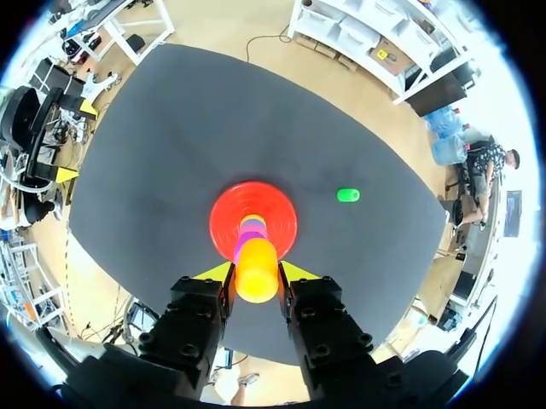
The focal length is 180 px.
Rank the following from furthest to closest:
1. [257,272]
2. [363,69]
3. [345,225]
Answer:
1. [363,69]
2. [345,225]
3. [257,272]

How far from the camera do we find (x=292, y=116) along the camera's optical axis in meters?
0.359

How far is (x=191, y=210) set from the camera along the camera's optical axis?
0.350m

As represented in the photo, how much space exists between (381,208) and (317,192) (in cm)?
18.1

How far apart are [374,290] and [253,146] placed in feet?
1.585

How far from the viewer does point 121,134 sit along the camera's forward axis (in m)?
0.336

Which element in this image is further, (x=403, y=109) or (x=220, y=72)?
(x=403, y=109)

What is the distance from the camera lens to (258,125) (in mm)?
356

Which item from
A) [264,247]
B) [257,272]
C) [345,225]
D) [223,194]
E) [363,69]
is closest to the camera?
[257,272]

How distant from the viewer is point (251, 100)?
35.4cm

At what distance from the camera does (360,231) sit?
0.370m

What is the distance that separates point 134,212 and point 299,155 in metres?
0.394

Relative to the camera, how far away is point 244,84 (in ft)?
1.156

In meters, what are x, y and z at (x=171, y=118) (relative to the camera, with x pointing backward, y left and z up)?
(-0.345, 0.206, 0.185)

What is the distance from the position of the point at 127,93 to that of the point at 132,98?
3.8cm

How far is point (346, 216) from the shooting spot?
0.368 metres

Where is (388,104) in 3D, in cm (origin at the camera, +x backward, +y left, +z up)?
(-109.4, -106.9, 80.3)

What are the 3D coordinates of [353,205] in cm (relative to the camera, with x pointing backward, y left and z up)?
(-36.8, -20.4, -1.6)

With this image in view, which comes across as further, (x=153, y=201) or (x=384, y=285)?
(x=384, y=285)

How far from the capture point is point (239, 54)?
3.591ft

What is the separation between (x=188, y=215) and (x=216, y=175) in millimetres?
102
